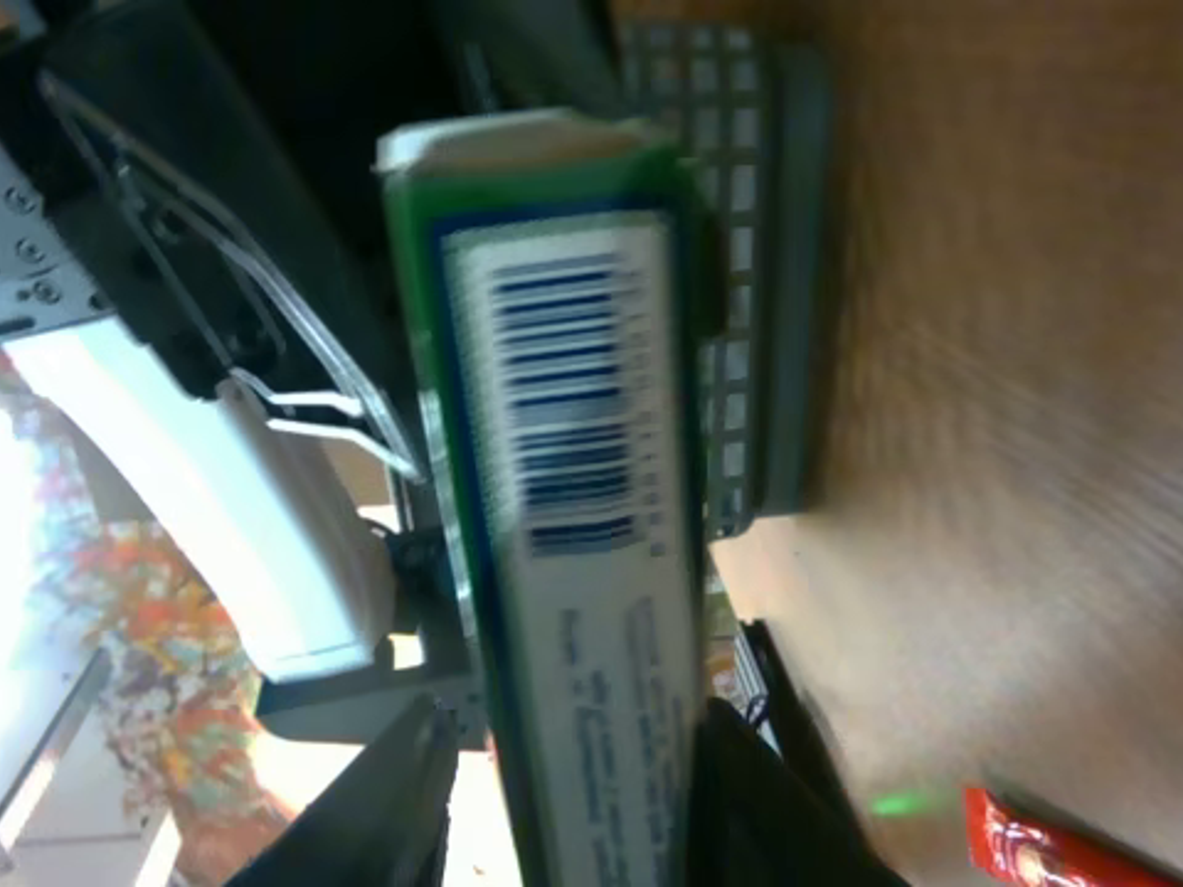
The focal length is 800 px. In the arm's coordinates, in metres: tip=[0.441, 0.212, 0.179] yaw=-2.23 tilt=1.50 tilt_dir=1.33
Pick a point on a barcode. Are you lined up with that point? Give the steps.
Barcode: at (568, 526)
Spot straight below the gripper: right of the picture
Error right in the picture ≈ -0.002 m
Error up in the picture ≈ 0.039 m
Picture right, in the arm's axes = (cos(yaw), sin(yaw)) = (cos(-2.23), sin(-2.23)) = (-0.612, -0.790)
Picture up, in the arm's axes = (-sin(yaw), cos(yaw)) = (0.790, -0.612)
Move = error right × picture right + error up × picture up = -0.002 × (-0.612, -0.790) + 0.039 × (0.790, -0.612) = (0.032, -0.022) m
Goal = tip + move = (0.441, 0.212) + (0.032, -0.022) = (0.473, 0.190) m
Distance to move = √(0.032² + (-0.022)²) = 0.039 m
Lined up (within 0.02 m)? 0.039 ≥ 0.02, so no
